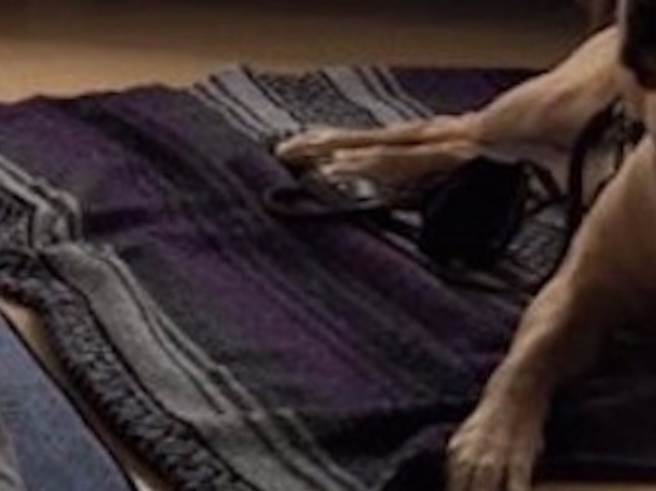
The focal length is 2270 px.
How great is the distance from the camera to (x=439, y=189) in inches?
92.3

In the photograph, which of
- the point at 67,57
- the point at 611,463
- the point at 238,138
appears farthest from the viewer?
the point at 67,57

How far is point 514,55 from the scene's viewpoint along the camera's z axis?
314cm

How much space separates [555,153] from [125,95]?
0.59 meters

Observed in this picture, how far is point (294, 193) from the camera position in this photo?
242cm

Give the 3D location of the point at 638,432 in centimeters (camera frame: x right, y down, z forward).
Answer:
(25, 15, 189)

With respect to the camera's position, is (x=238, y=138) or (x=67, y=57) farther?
(x=67, y=57)

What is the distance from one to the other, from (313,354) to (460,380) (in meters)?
0.14

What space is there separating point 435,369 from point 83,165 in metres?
0.65

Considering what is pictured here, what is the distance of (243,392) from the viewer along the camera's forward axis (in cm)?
192

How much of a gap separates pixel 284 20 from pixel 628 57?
1471 mm

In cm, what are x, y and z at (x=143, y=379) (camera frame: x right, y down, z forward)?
(-16, 11, 193)

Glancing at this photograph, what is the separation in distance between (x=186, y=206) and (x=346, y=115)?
43cm

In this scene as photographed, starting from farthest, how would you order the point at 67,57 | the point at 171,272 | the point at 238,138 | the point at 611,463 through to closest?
the point at 67,57, the point at 238,138, the point at 171,272, the point at 611,463

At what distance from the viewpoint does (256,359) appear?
2.00 m

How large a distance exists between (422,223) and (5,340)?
19.4 inches

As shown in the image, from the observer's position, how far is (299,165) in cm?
251

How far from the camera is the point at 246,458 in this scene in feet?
5.88

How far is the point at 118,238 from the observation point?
89.9 inches

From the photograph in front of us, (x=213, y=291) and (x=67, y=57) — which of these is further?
(x=67, y=57)

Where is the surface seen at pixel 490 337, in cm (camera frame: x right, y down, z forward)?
(14, 8, 206)

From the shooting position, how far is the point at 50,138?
2.59 m

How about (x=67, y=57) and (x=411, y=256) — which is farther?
(x=67, y=57)
